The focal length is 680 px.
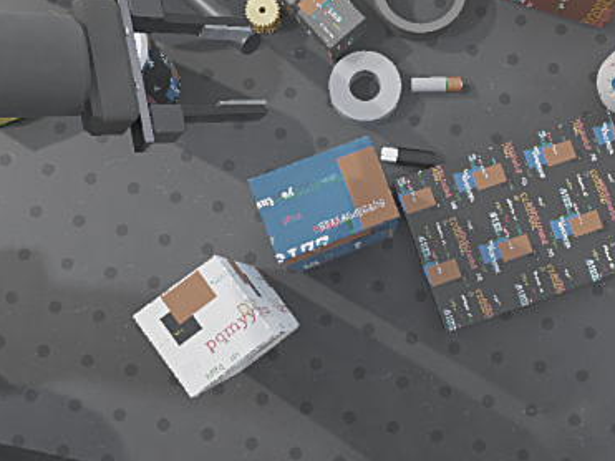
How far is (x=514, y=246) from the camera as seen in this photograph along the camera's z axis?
2.131ft

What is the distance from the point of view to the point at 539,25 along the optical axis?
2.237 ft

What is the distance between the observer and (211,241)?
2.260ft

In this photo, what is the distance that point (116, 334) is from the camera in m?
0.688

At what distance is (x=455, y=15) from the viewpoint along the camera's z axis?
666 millimetres

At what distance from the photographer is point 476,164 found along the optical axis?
66.1 centimetres

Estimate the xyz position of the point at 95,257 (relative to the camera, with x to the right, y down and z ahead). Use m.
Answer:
(-0.205, 0.027, 0.697)

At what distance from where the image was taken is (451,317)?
2.126ft

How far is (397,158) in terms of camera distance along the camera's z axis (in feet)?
2.187

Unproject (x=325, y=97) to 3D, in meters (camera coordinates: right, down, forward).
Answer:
(0.019, -0.136, 0.694)

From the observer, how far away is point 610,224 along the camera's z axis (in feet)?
2.109

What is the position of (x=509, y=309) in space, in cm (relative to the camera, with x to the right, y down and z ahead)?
(19.6, 7.7, 64.4)
